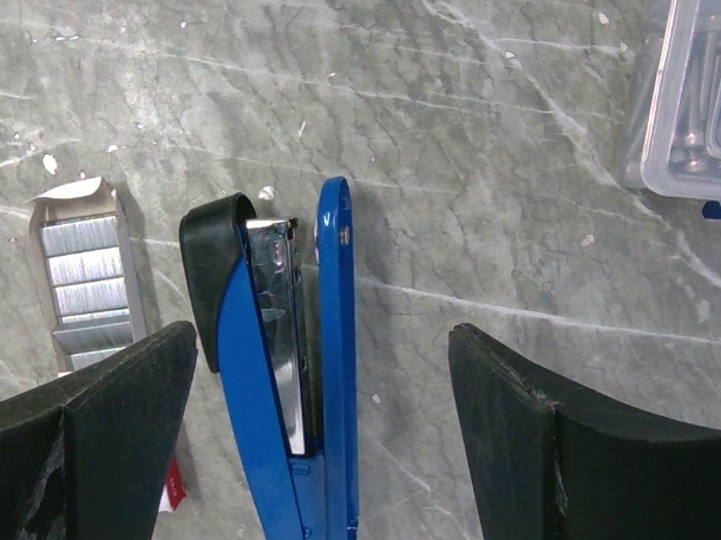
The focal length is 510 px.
Question: Check which of the spot at pixel 46,509 and the spot at pixel 620,330 is farther from the camera.
Answer: the spot at pixel 620,330

Question: In this picture, how far from the camera is the spot at pixel 614,87? Roughly is fine.
Answer: approx. 201 millimeters

Question: Is the spot at pixel 493,57 nearer than 490 millimeters to the camera or not? True or false?
Answer: true

